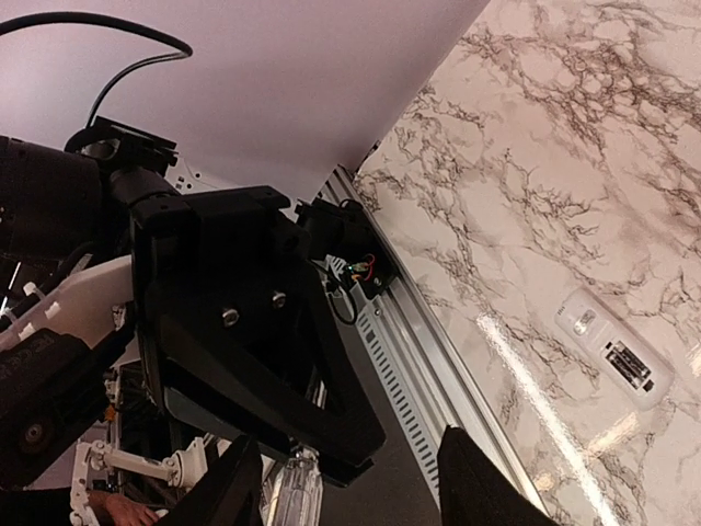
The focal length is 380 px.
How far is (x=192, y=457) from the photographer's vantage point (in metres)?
0.877

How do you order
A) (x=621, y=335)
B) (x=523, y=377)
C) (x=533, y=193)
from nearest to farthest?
(x=621, y=335) → (x=523, y=377) → (x=533, y=193)

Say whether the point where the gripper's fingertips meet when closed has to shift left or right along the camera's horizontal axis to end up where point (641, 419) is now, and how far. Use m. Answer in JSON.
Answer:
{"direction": "right", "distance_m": 0.276}

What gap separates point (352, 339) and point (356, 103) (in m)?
0.428

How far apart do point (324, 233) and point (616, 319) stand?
39.5 cm

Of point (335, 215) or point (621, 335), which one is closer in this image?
point (621, 335)

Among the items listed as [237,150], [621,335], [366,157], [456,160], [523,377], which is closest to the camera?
[621,335]

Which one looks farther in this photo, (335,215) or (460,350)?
(335,215)

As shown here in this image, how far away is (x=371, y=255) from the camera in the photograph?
0.588 m

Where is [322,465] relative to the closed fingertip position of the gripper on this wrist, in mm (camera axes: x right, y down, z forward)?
(-8, 14, 15)

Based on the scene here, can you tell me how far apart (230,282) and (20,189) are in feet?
0.356

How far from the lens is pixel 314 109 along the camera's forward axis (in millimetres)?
664

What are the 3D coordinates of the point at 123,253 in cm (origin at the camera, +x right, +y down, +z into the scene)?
(-10.1, -0.3, 15.5)

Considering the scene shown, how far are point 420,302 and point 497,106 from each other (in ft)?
0.996

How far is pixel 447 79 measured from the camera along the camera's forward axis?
0.577m

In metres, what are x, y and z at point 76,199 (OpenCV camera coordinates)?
(-0.125, -0.028, 0.146)

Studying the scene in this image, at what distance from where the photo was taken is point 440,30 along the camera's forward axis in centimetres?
59.0

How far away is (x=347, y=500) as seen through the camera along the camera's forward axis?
1.651ft

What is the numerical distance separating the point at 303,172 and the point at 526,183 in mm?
469

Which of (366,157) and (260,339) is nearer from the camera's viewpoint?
(260,339)

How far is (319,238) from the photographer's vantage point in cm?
54.7

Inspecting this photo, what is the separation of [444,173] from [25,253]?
51.7 centimetres

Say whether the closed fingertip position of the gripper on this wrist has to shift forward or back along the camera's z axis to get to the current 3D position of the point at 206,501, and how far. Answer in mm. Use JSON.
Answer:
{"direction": "back", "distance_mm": 34}

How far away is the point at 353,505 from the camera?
49.1 cm

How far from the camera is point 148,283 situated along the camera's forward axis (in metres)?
0.126

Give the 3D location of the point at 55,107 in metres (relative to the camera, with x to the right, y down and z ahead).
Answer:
(-0.523, -0.277, 0.513)

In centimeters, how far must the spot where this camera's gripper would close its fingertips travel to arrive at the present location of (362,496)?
49.3
